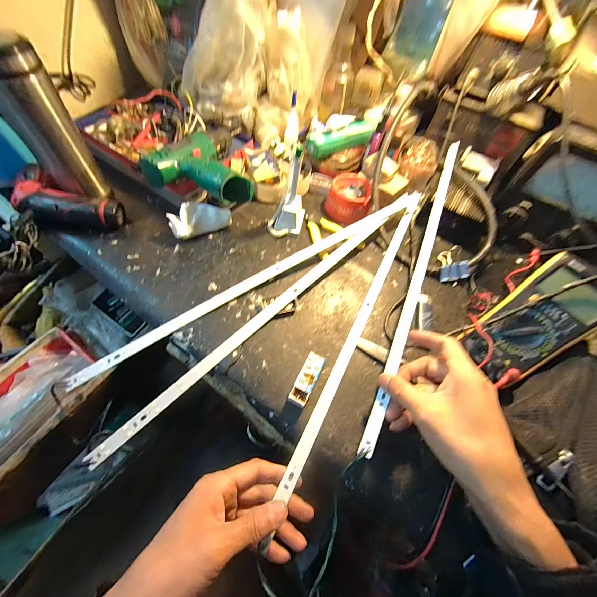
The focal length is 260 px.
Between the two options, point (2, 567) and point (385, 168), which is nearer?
point (385, 168)

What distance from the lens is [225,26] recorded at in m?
0.427

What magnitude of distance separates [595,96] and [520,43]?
16.5 centimetres

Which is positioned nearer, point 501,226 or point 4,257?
point 4,257

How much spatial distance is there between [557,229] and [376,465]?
488mm

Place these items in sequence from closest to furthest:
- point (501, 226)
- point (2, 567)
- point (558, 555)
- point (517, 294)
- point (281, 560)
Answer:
point (558, 555) → point (281, 560) → point (517, 294) → point (501, 226) → point (2, 567)

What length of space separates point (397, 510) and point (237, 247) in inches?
15.41

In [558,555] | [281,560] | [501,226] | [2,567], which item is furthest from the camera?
[2,567]

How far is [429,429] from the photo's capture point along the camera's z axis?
0.223 m

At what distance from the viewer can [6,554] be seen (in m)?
0.636

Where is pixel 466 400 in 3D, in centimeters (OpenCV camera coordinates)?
(14.6, 8.8, 22.7)

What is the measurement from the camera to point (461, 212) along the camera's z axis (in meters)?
0.456

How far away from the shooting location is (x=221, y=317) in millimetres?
352

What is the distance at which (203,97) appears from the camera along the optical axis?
48.6 cm

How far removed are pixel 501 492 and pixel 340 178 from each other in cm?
46.6

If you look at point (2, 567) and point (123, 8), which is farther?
point (2, 567)

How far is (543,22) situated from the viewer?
0.466 m

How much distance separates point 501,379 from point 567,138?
371mm

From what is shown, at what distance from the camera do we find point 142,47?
1.731 ft

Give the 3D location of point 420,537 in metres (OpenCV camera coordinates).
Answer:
(0.121, 0.237, 0.259)

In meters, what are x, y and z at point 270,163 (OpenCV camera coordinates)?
(-0.052, -0.248, 0.481)

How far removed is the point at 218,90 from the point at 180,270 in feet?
1.162

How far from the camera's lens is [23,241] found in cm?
37.6
